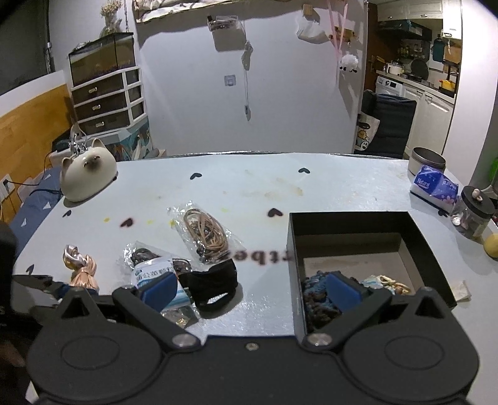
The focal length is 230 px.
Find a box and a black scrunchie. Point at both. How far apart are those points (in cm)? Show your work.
Box: at (362, 245), depth ~ 34.6 cm
Black scrunchie: at (204, 286), depth ~ 27.0 cm
Gap in the image plane ~ 23.8 cm
Depth gap = 34.6 - 27.0 = 7.6 cm
Total distance = sqrt(gap in the image plane**2 + depth gap**2) = sqrt(23.8**2 + 7.6**2) = 25.0 cm
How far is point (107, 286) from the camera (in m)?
0.302
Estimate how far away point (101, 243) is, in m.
0.374
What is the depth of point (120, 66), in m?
0.758
